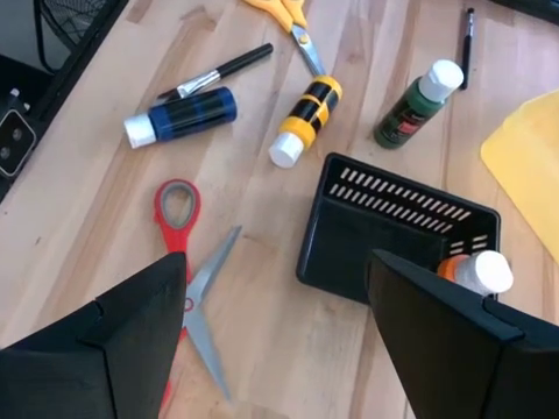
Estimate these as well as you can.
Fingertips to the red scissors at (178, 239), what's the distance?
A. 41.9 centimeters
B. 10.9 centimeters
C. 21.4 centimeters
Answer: C.
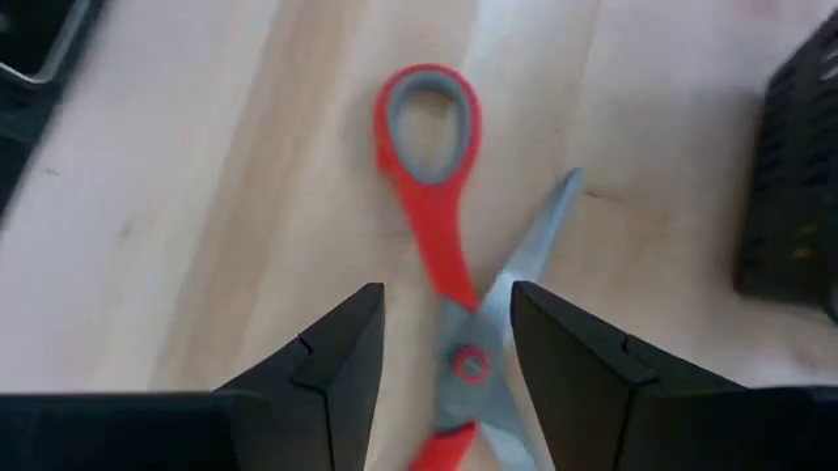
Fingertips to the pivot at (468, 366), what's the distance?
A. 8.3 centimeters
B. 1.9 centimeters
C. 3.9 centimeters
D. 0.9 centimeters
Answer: C.
